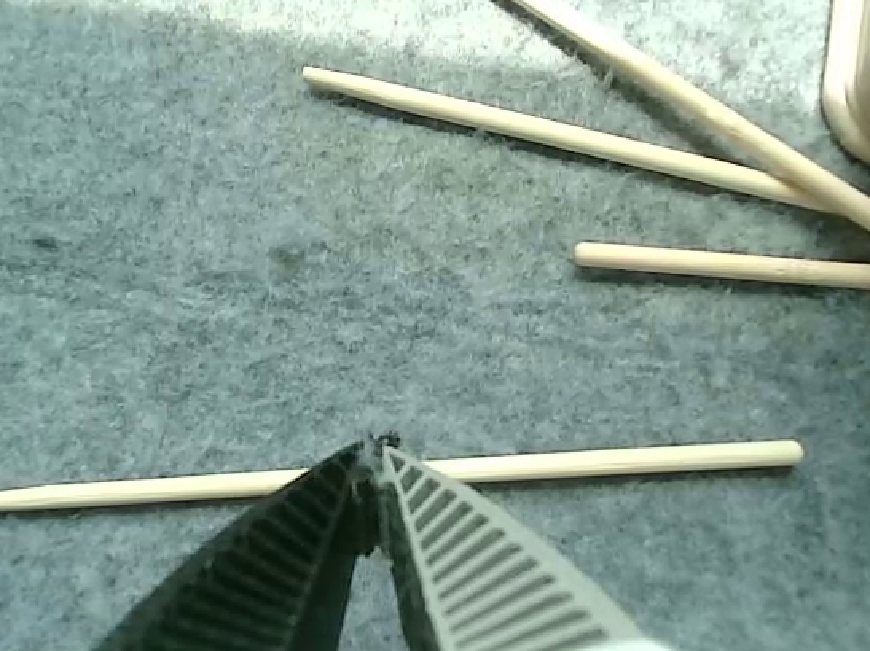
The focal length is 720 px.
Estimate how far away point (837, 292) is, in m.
0.166
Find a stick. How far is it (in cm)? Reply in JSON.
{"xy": [776, 451], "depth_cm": 15.9}
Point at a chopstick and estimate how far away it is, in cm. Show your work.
Pixel: (426, 104)
Edge pixels: (303, 74), (809, 195)
Apparent size = √((809 − 303)² + (195 − 74)²) = 520 px
True size ≈ 12.4 cm
Distance = focal length × true size ÷ apparent size = 720 × 12.4 ÷ 520 = 17.2 cm
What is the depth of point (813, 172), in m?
0.162
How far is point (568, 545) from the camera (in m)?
0.161
